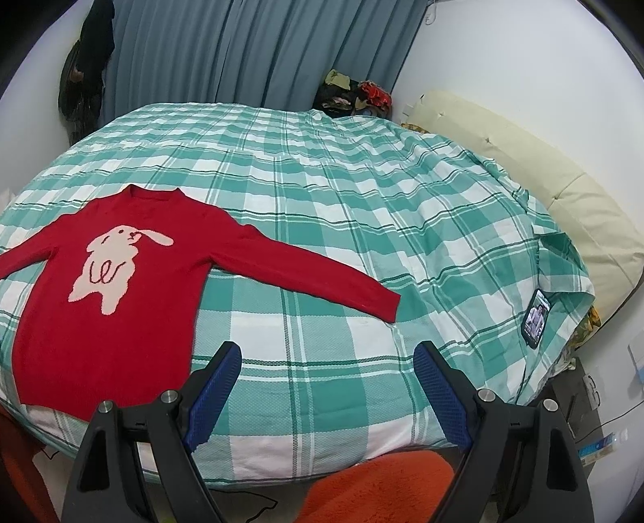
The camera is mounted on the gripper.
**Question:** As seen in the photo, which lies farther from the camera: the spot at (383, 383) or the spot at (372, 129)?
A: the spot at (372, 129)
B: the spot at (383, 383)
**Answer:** A

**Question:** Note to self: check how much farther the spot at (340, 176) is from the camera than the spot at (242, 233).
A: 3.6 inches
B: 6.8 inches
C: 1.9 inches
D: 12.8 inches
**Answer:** D

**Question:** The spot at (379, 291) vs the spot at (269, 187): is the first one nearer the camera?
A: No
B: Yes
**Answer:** B

